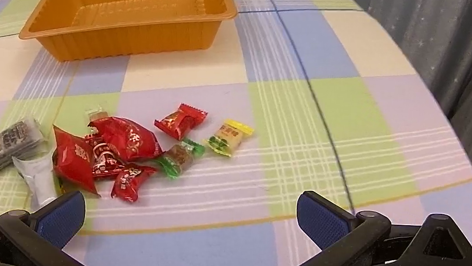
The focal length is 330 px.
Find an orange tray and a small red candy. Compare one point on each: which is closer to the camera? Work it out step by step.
Orange tray: at (151, 4), depth ≈ 52.2 cm
Small red candy: at (131, 141), depth ≈ 27.6 cm
Compare the depths: 27.6 < 52.2
Closer to the camera: small red candy
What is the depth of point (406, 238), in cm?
7.2
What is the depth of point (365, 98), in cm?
34.6
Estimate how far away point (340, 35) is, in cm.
44.5
